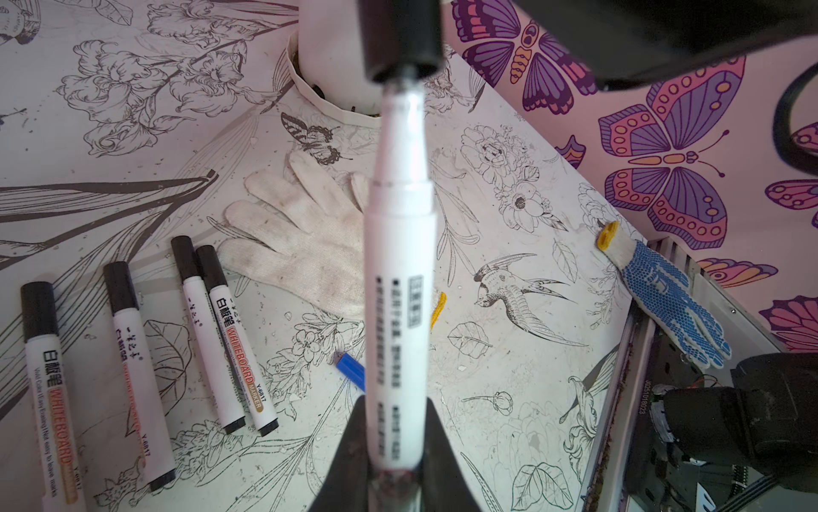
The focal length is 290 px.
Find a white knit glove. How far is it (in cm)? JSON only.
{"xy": [313, 262], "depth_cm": 25.8}
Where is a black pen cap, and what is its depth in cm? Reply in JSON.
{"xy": [115, 271], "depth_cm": 19.7}
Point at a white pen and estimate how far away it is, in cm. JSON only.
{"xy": [203, 318], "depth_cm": 20.4}
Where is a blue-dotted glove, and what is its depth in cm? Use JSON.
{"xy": [657, 283], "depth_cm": 39.9}
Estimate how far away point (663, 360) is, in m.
0.36
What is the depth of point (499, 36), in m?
0.49
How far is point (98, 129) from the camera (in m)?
0.24
